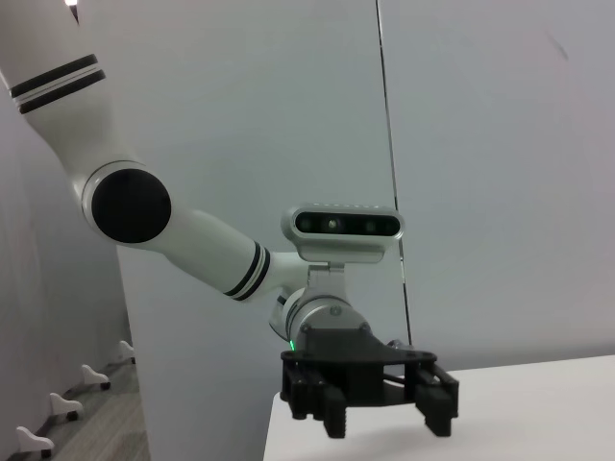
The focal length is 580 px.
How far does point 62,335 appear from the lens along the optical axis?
3334mm

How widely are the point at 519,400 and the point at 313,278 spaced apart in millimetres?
372

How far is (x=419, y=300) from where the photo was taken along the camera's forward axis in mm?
847

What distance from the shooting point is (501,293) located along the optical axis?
847 millimetres

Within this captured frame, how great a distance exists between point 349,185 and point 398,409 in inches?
11.98

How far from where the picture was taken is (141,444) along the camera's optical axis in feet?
8.580

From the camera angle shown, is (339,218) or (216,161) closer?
(339,218)

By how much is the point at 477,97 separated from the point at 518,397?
15.73 inches

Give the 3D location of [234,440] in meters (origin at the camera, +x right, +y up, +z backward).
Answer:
(-0.118, -0.311, -0.872)

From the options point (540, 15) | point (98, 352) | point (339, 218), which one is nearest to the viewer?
point (339, 218)

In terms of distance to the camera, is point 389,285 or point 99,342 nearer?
point 389,285

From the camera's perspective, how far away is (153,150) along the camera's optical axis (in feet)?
2.626

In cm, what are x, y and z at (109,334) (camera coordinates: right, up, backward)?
(-135.6, -68.0, -387.7)

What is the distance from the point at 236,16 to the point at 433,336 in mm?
526

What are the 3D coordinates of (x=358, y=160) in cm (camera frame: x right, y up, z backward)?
(6.2, 9.9, -80.6)

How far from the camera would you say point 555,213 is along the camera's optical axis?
32.50 inches

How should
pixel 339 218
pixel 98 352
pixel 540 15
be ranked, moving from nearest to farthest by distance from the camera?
1. pixel 339 218
2. pixel 540 15
3. pixel 98 352

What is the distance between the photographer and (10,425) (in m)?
2.565

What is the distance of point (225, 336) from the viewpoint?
0.848m

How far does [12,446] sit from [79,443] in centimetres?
27.9

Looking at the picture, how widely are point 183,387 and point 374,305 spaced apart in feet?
1.000

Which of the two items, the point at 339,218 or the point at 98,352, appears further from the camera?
the point at 98,352

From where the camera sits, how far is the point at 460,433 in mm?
670
